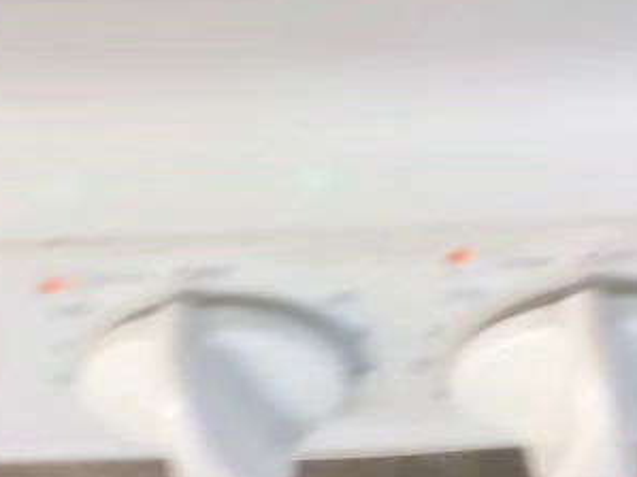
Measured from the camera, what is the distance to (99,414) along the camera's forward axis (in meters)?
0.24

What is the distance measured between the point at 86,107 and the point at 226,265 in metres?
0.04

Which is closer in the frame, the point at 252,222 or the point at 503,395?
the point at 252,222

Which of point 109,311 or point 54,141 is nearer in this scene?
point 54,141

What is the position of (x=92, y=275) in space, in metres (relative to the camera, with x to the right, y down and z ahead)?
(-0.038, 0.006, 0.217)

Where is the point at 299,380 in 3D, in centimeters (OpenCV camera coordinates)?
(-0.4, 2.6, 23.5)

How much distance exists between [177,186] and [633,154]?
0.07 m

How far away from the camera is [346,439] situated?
0.28 meters

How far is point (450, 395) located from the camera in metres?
0.26

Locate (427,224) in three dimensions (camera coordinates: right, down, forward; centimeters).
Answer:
(1.8, -0.2, 20.7)

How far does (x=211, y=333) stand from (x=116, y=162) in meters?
0.04

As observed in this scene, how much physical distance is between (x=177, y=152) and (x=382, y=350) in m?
0.07

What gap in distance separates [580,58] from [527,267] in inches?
1.76

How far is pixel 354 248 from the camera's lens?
0.21 meters

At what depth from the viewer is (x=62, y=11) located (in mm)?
189

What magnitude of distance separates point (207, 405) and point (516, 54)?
80 mm

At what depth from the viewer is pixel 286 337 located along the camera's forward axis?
0.23 metres

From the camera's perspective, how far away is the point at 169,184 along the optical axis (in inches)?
7.71

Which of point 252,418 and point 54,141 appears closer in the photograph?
point 54,141

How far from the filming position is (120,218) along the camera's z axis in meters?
0.20

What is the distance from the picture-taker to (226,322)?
221mm
